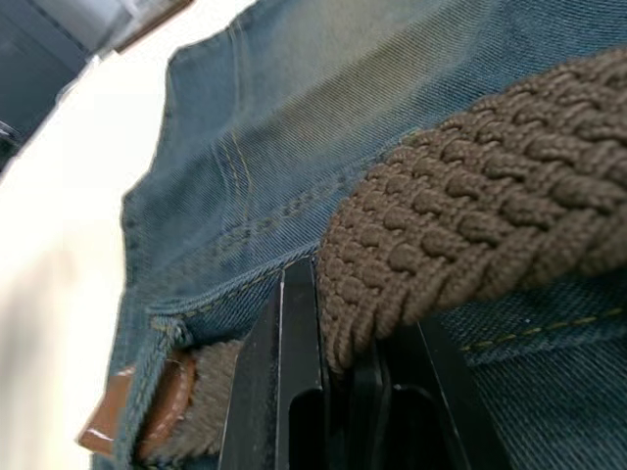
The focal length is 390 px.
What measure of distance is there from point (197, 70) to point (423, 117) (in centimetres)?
21.8

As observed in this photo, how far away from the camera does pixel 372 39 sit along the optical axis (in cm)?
16.9

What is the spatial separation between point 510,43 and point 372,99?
0.052m

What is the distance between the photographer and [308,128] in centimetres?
16.6

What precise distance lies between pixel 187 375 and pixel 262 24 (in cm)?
24.8

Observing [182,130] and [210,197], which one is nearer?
[210,197]

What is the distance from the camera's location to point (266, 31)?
262 millimetres

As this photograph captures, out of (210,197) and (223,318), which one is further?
(210,197)

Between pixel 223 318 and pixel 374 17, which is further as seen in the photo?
pixel 374 17

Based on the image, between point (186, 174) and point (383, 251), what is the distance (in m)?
0.156

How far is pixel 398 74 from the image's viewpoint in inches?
5.96

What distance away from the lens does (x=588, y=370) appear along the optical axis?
0.076 metres

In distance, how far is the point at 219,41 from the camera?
295 mm

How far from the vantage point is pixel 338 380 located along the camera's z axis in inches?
2.49

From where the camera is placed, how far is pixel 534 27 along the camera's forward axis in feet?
0.378

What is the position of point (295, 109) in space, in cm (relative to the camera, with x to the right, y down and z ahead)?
(-0.9, -5.7, 17.7)

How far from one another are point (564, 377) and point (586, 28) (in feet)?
0.307

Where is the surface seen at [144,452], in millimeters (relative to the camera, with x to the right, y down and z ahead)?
(-44, 58, 98)

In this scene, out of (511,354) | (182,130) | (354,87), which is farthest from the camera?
(182,130)

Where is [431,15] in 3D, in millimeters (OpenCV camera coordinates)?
(46, -85, 149)

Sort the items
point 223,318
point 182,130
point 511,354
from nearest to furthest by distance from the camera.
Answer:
point 511,354
point 223,318
point 182,130

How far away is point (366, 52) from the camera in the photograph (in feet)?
0.550
